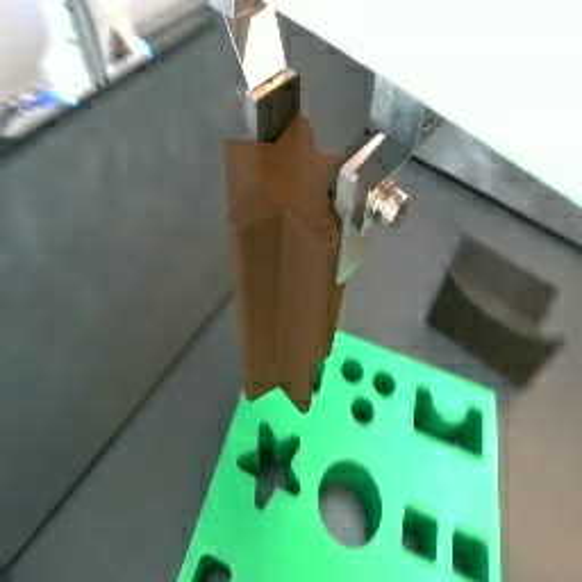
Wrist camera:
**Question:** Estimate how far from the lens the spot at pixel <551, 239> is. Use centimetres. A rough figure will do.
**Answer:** Around 52 centimetres.

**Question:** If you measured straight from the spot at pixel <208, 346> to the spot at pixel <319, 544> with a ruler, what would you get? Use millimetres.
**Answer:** Around 208 millimetres.

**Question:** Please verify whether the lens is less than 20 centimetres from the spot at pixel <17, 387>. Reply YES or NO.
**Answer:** NO.

